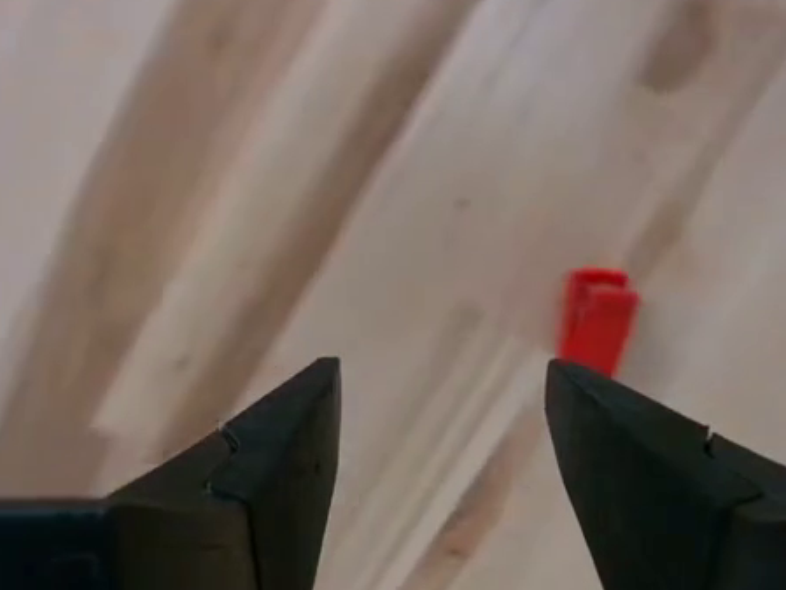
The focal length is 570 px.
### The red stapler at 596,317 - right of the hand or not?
yep

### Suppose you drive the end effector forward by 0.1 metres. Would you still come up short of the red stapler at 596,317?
nope

